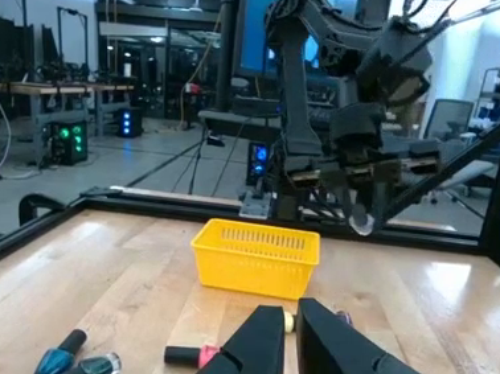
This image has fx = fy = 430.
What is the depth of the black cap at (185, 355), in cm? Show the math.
Actual span ≈ 3.0 cm
Edges: (164, 354), (198, 357)
Span in pixels = √((198 - 164)² + (357 - 354)²) = 34 px
Depth = focal length · actual span / span in pixels = 430 · 3.0 / 34 = 37.9 cm
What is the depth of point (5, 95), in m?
4.078
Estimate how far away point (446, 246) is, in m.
0.741
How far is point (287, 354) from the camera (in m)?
0.411
